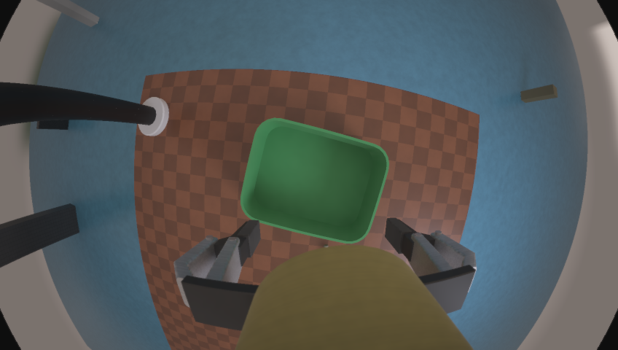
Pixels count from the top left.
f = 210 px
How far apart, point to point, are the surface at (494,164) and the bin at (313,181) in centimetres?
154.3 centimeters
How far apart, point to point, are the surface at (446,39) and the surface at (397,114) in centimetres?
129.7 centimeters
How far apart, point to point, are the surface at (206,152) and the surface at (500,224) in centimetres?
198.8 centimeters
How far apart, point to point, are the surface at (131,165) and the surface at (267,95) in centimetres?
137.9 centimeters
Judge whether the bin at (313,181) lies more than 100 centimeters away from the camera. (Y/N)
N
Give the depth of the surface at (397,114) relative to the camera. Use centimetres.
38.7 centimeters
Answer this for the image: the surface at (131,165) closer to the camera than the surface at (206,152)? (Y/N)
N
